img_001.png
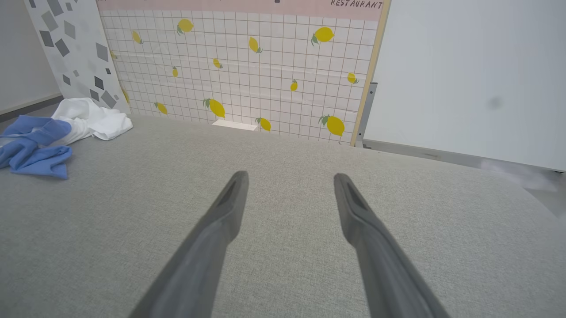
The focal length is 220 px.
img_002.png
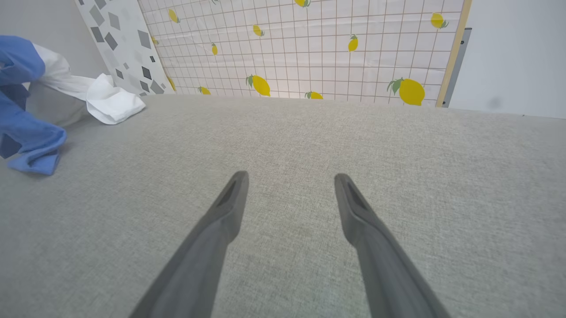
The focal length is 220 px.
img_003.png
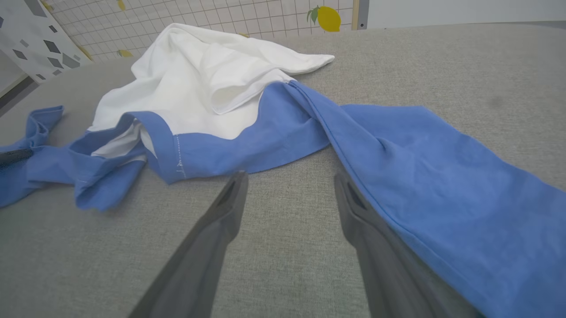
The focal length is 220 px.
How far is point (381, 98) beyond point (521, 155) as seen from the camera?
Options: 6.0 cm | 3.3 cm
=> 6.0 cm
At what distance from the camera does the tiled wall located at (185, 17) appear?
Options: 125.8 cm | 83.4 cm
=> 83.4 cm
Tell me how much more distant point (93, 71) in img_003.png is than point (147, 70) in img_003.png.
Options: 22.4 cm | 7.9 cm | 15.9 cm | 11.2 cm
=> 11.2 cm
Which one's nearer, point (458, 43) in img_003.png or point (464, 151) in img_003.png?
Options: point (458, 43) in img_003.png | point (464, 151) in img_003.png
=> point (464, 151) in img_003.png
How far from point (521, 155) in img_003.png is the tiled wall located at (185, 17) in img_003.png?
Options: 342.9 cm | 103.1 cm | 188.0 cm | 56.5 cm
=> 103.1 cm
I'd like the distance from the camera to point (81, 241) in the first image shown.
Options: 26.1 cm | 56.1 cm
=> 26.1 cm
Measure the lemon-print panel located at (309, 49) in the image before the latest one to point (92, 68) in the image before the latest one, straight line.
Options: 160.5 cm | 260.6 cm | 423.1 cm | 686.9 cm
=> 160.5 cm
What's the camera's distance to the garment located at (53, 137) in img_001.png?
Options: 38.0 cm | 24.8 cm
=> 38.0 cm
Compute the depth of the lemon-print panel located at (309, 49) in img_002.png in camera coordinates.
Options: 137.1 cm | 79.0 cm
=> 79.0 cm
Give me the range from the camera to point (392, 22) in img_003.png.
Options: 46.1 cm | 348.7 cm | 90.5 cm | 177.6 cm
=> 90.5 cm
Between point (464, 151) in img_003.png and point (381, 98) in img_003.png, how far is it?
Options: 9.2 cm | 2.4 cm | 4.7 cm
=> 9.2 cm
